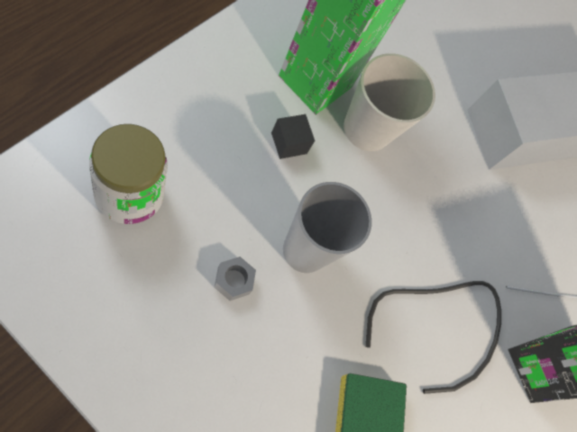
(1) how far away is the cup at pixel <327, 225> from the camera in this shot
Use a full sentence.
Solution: The cup at pixel <327, 225> appears at a camera distance of 66.7 centimeters.
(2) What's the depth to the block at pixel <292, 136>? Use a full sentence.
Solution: The image puts the block at pixel <292, 136> at a depth of 69.3 centimeters.
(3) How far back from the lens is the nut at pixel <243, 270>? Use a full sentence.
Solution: Along the camera's viewing axis, the nut at pixel <243, 270> is 64.7 centimeters out.
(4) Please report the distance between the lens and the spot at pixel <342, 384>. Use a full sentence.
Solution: The spot at pixel <342, 384> lies at roughly 63.6 centimeters from the camera.
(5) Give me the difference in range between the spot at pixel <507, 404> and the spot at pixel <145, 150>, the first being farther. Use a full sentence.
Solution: Compared with the spot at pixel <145, 150>, the spot at pixel <507, 404> is farther from the lens by 10.3 centimeters.
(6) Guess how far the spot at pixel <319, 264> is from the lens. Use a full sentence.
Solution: The spot at pixel <319, 264> lies at roughly 62.4 centimeters from the camera.
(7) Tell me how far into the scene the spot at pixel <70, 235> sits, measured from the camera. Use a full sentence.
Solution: The camera depth at the spot at pixel <70, 235> is 63.1 centimeters.
